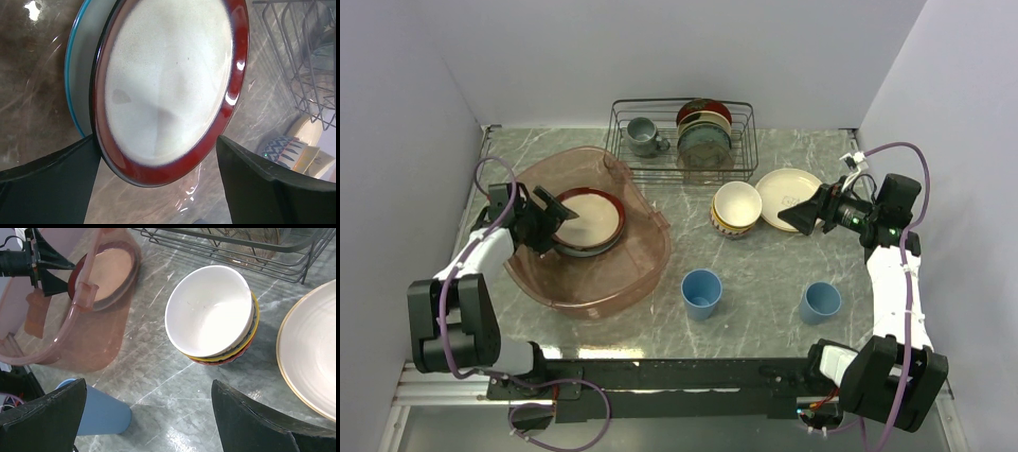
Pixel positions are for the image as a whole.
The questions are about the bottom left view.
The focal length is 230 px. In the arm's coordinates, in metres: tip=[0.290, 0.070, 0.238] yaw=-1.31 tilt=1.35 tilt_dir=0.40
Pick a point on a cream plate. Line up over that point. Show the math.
Cream plate: pixel (312, 352)
Where the gripper would land: (234, 427)
Gap right in the picture ≈ 0.116 m
Gap up in the picture ≈ 0.087 m
Picture right, in the arm's axes = (cos(yaw), sin(yaw)) = (cos(-1.31), sin(-1.31)) = (0.258, -0.966)
Picture up, in the arm's axes = (-sin(yaw), cos(yaw)) = (0.966, 0.258)
Move = gap right · picture right + gap up · picture up = 0.116 · (0.258, -0.966) + 0.087 · (0.966, 0.258) = (0.114, -0.090) m
New position = tip + move = (0.290, 0.070) + (0.114, -0.090) = (0.404, -0.020) m
Distance to move = √(0.114² + (-0.090)²) = 0.145 m
Lined up before the move (within 0.02 m)? 0.145 ≥ 0.02, so no
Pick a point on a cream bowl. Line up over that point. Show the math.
Cream bowl: pixel (209, 311)
Where the gripper would land: (234, 427)
Gap right in the picture ≈ 0.006 m, after correcting for the viewing angle (in raw pixels, the point is left of the landing spot)
Gap up in the picture ≈ 0.145 m
Picture right, in the arm's axes = (cos(yaw), sin(yaw)) = (cos(-1.31), sin(-1.31)) = (0.258, -0.966)
Picture up, in the arm's axes = (-sin(yaw), cos(yaw)) = (0.966, 0.258)
Move = gap right · picture right + gap up · picture up = 0.006 · (0.258, -0.966) + 0.145 · (0.966, 0.258) = (0.142, 0.032) m
New position = tip + move = (0.290, 0.070) + (0.142, 0.032) = (0.432, 0.102) m
Distance to move = √(0.142² + 0.032²) = 0.146 m
Lined up before the move (within 0.02 m)? 0.146 ≥ 0.02, so no
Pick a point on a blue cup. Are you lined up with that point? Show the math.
Blue cup: pixel (102, 416)
Where the gripper would land: (234, 427)
Gap right in the picture ≈ -0.180 m
Gap up in the picture ≈ 0.019 m
Picture right, in the arm's axes = (cos(yaw), sin(yaw)) = (cos(-1.31), sin(-1.31)) = (0.258, -0.966)
Picture up, in the arm's axes = (-sin(yaw), cos(yaw)) = (0.966, 0.258)
Move = gap right · picture right + gap up · picture up = -0.180 · (0.258, -0.966) + 0.019 · (0.966, 0.258) = (-0.028, 0.179) m
New position = tip + move = (0.290, 0.070) + (-0.028, 0.179) = (0.262, 0.249) m
Distance to move = √((-0.028)² + 0.179²) = 0.181 m
Lined up (within 0.02 m)? 0.181 ≥ 0.02, so no
